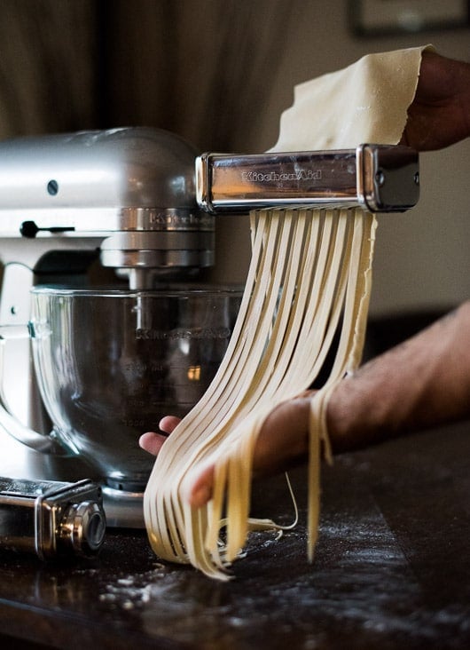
> Would the metal pasta cutter attachment at column 311, row 179 be more than 300 centimetres from the camera in this shot?
A: No
B: Yes
A
> Need depth of the glass mixing bowl from the camera.
A: 151 centimetres
B: 74 centimetres
A
> From the camera, how far is the spot at column 128, row 358?
A: 299 centimetres
B: 151 centimetres
C: 592 centimetres
B
> What's the depth of the spot at column 121, row 540 in this frame?
A: 265 centimetres
B: 151 centimetres
C: 465 centimetres
D: 816 centimetres
B
> What's the camera's distance to the spot at column 326, row 263?
A: 143 centimetres
B: 74 centimetres
A
> Find the depth of the spot at column 130, row 305.
A: 277 centimetres
B: 151 centimetres
C: 510 centimetres
D: 82 centimetres
B
